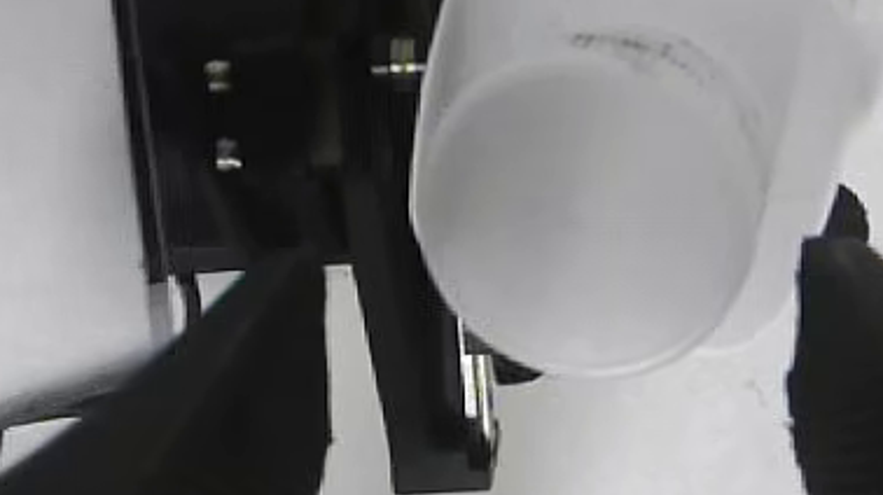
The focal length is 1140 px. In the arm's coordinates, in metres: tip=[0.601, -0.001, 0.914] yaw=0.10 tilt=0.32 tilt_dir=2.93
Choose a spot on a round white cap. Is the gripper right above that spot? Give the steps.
Round white cap: at (582, 213)
Spot straight below the gripper: (579, 295)
Error right in the picture ≈ 0.000 m
Error up in the picture ≈ 0.010 m
Picture right, in the arm's axes = (cos(yaw), sin(yaw)) = (cos(0.10), sin(0.10)) = (0.995, 0.100)
Picture up, in the arm's axes = (-sin(yaw), cos(yaw)) = (-0.100, 0.995)
Move = error right × picture right + error up × picture up = 0.000 × (0.995, 0.100) + 0.010 × (-0.100, 0.995) = (-0.001, 0.010) m
New position = tip + move = (0.601, -0.001) + (-0.001, 0.010) = (0.600, 0.009) m
Length of the move = √((-0.001)² + 0.010²) = 0.010 m
Lined up (within 0.02 m)? 0.010 < 0.02, so yes
